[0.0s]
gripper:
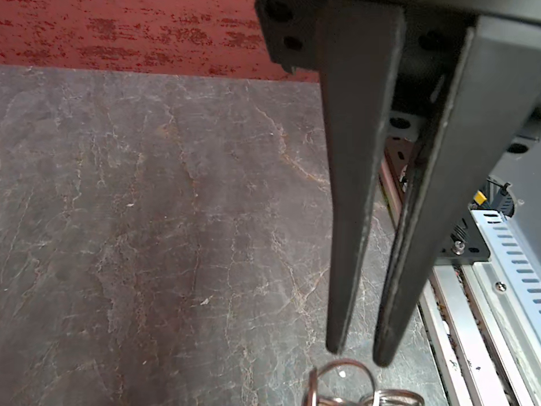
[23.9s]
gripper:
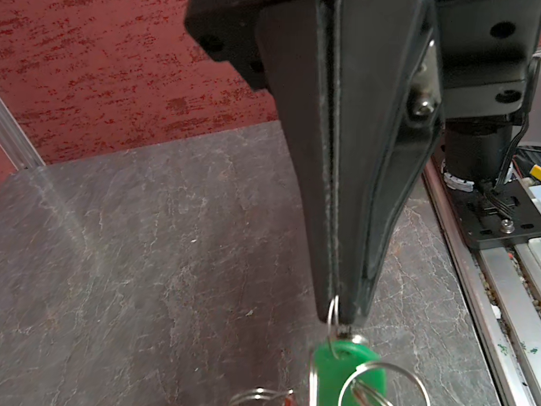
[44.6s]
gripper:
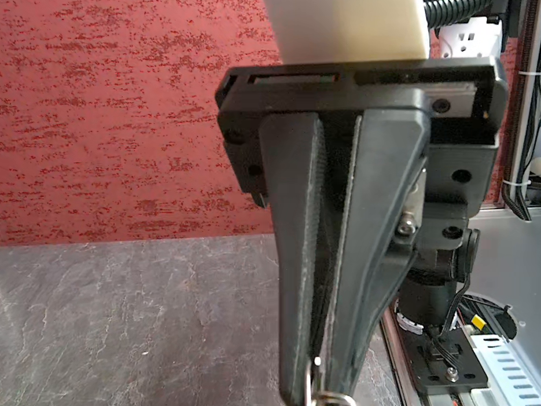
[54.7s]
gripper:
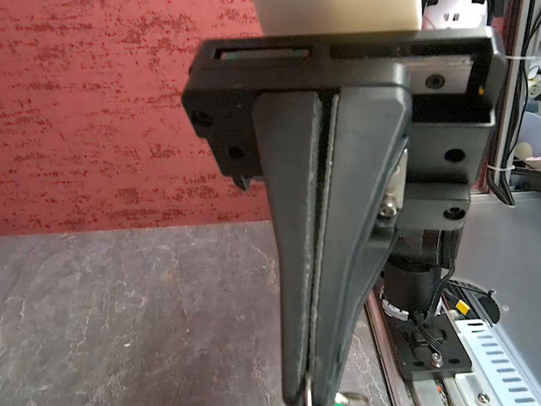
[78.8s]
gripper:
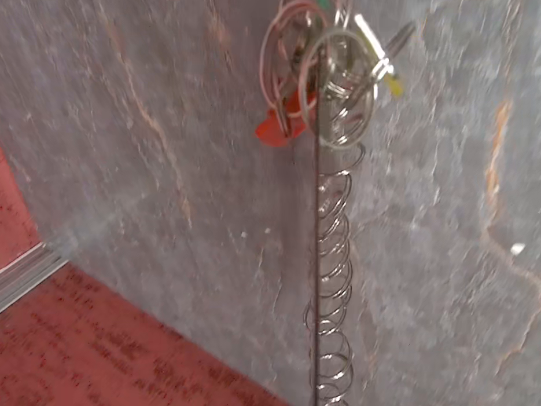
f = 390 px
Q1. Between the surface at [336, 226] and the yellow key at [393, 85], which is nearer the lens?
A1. yellow key at [393, 85]

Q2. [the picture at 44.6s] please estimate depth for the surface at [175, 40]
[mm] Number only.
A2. 658

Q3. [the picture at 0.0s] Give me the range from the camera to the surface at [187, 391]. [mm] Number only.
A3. 281

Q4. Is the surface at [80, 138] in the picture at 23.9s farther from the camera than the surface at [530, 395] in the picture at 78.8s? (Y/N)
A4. Y

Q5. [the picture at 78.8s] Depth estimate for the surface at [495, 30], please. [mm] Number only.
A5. 164

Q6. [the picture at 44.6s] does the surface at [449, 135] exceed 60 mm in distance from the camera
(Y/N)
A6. Y

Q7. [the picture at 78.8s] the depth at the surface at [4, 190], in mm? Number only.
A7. 595

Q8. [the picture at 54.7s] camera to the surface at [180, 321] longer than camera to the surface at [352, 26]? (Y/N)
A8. Y

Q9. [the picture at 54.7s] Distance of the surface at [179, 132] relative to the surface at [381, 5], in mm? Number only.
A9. 622

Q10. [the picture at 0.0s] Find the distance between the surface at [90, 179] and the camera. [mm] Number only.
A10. 438

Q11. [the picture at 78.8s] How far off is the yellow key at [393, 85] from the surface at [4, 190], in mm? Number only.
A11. 591

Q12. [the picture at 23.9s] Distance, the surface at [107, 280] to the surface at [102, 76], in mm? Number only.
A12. 417

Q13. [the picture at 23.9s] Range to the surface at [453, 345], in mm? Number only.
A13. 276

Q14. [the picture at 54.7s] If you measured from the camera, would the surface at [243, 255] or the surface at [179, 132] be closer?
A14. surface at [243, 255]

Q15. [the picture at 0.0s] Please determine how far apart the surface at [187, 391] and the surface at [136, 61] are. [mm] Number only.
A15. 542

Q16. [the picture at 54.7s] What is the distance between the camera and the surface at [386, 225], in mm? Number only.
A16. 136

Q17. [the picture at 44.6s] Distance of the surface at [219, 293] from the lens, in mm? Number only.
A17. 545

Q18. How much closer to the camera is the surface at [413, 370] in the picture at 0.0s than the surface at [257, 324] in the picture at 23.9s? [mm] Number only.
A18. 53

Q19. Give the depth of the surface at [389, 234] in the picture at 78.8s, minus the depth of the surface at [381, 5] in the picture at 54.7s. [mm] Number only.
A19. 142

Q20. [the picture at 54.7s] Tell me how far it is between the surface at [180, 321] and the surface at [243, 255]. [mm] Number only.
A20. 148

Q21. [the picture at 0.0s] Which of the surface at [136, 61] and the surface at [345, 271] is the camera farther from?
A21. surface at [136, 61]

